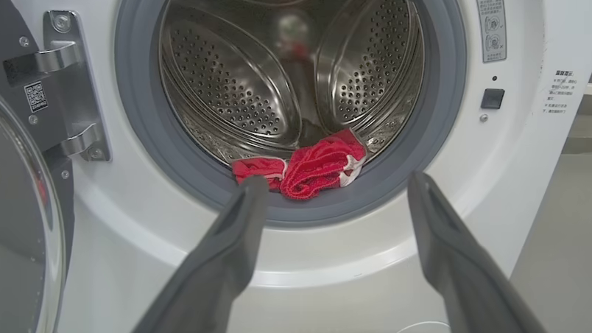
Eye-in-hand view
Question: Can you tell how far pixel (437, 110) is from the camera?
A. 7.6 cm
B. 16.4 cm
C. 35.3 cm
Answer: C

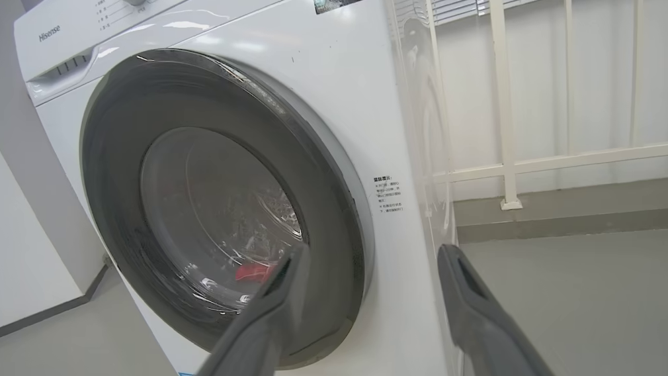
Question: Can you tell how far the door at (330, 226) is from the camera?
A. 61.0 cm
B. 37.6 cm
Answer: B

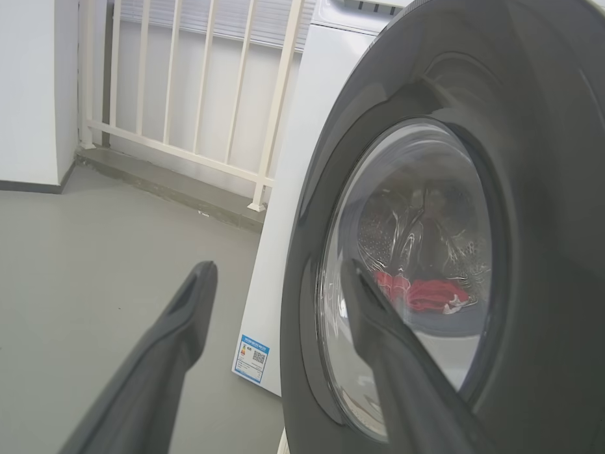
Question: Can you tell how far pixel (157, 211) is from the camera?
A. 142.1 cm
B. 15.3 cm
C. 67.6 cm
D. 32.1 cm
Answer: A

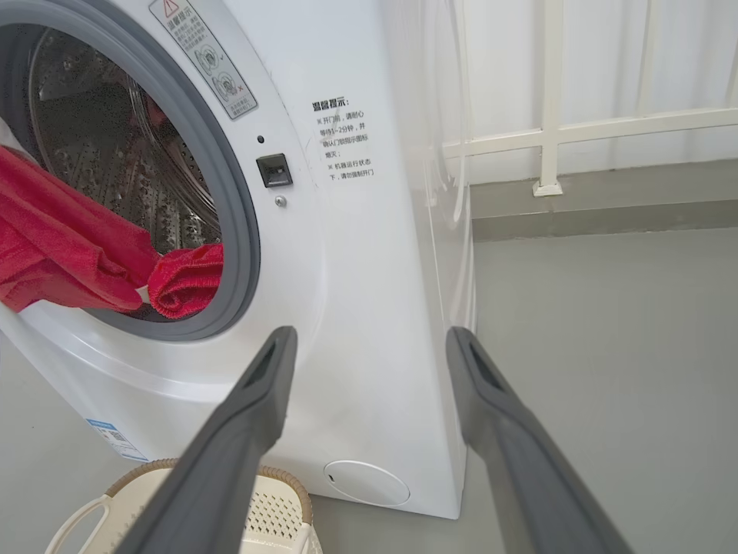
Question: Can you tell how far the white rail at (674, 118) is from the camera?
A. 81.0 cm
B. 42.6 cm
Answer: A

